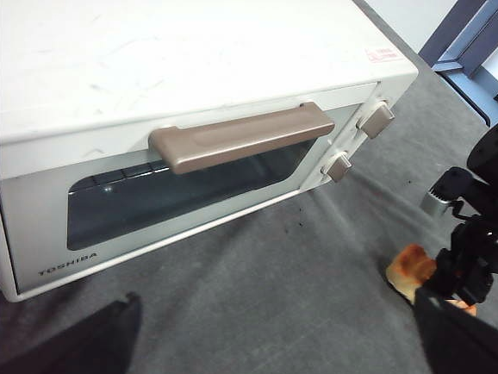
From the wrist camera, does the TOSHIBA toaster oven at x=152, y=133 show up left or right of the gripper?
left
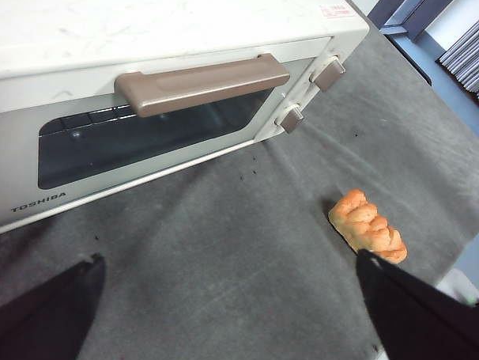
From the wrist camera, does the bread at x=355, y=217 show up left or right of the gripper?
right
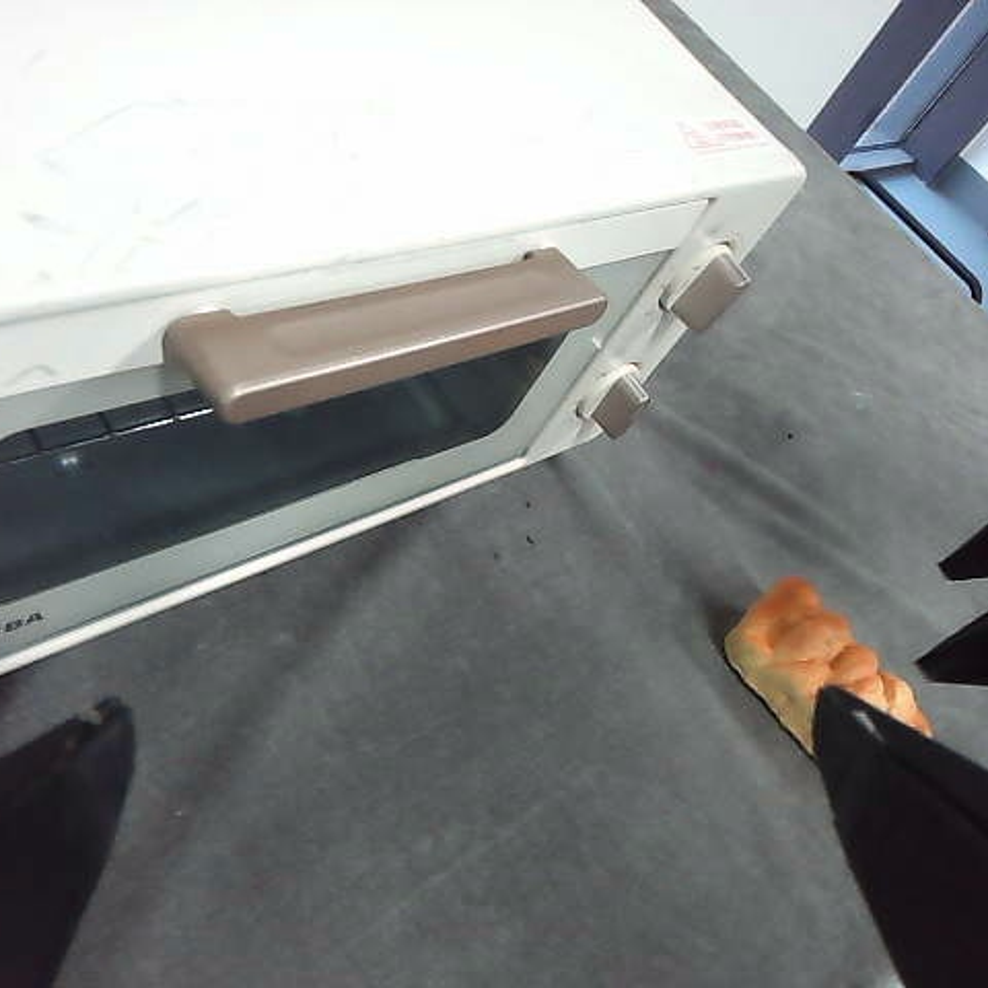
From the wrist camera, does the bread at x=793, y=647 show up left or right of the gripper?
right
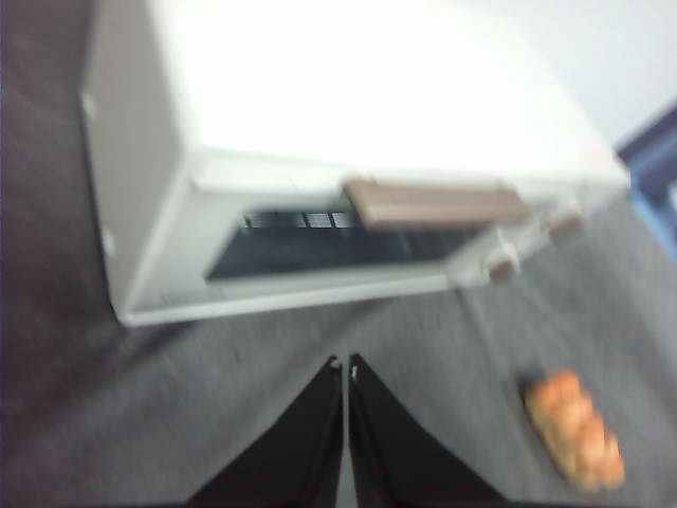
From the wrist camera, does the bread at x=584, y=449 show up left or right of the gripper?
right
